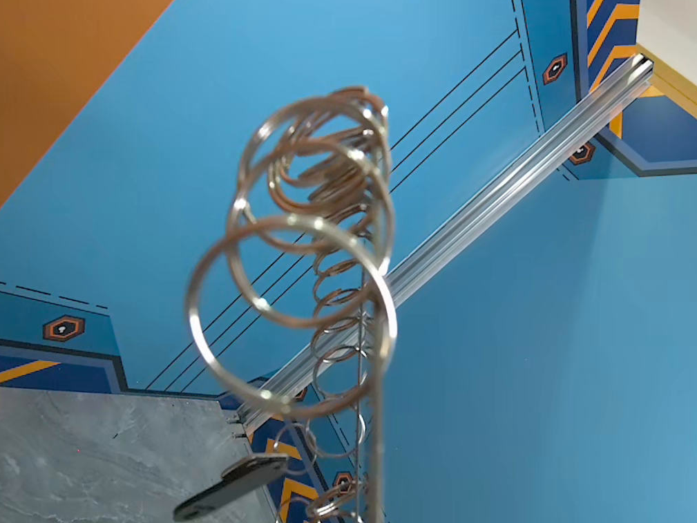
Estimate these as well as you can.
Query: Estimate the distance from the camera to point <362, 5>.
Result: By my estimate, point <362, 5> is 47.1 centimetres from the camera.
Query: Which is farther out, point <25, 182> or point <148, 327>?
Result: Of point <25, 182> and point <148, 327>, the more remote from the camera is point <148, 327>.
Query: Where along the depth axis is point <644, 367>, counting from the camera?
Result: From where the picture was taken, point <644, 367> is about 67.3 centimetres away.
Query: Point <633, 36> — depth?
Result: The camera depth at point <633, 36> is 73.2 centimetres.
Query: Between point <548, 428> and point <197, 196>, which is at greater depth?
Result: Of point <548, 428> and point <197, 196>, the more remote from the camera is point <548, 428>.
